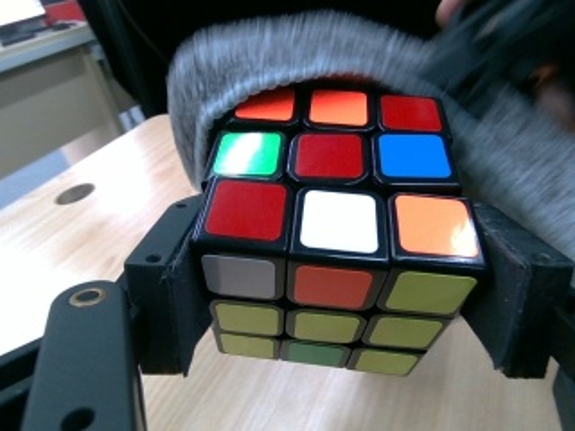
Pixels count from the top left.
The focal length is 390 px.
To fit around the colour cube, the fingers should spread 6.1 centimeters.
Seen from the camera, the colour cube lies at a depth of 8.0 centimeters.
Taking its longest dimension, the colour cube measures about 8.9 centimeters.
